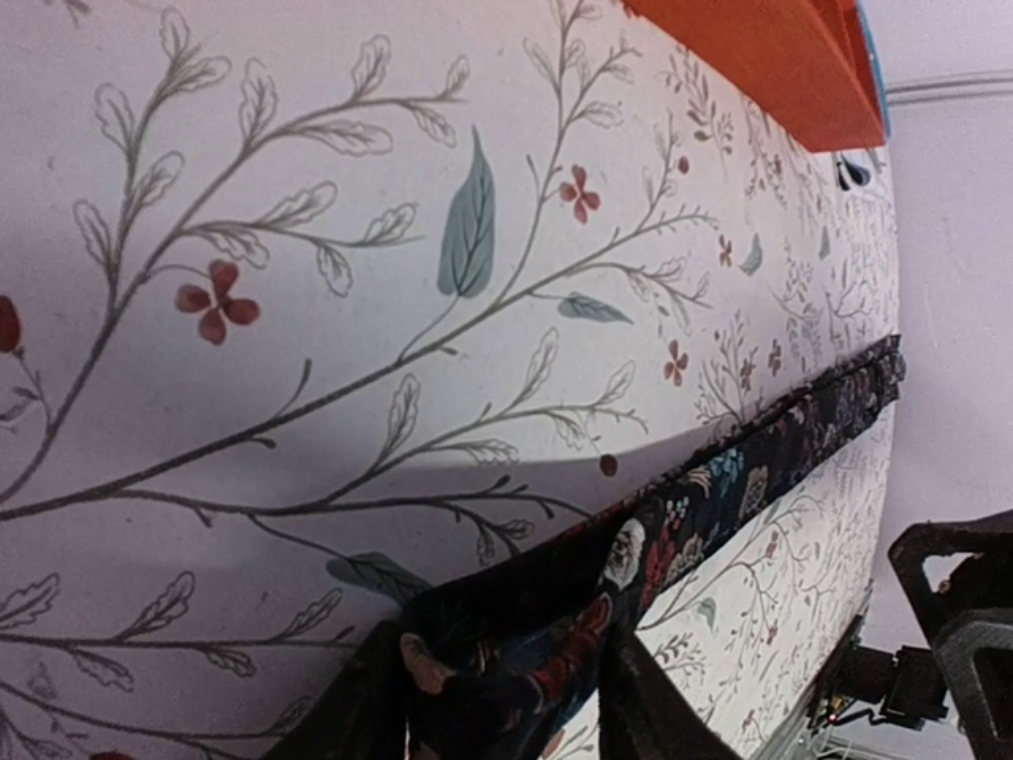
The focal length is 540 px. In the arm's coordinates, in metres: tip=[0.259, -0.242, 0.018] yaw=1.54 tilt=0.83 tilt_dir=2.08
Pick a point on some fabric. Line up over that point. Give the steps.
Fabric: at (497, 629)
Going straight down, the gripper lands at: (503, 645)
Offset right in the image ≈ 0.005 m
Offset up in the image ≈ -0.001 m
Image right, in the arm's axes = (cos(yaw), sin(yaw)) = (cos(1.54), sin(1.54)) = (0.031, 1.000)
Image up, in the arm's axes = (-sin(yaw), cos(yaw)) = (-1.000, 0.031)
Move = offset right × image right + offset up × image up = 0.005 × (0.031, 1.000) + (-0.001) × (-1.000, 0.031) = (0.001, 0.005) m
Target = tip + move = (0.259, -0.242) + (0.001, 0.005) = (0.260, -0.237) m
Distance to move = √(0.001² + 0.005²) = 0.005 m
Lined up already (within 0.02 m)? 0.005 < 0.02, so yes
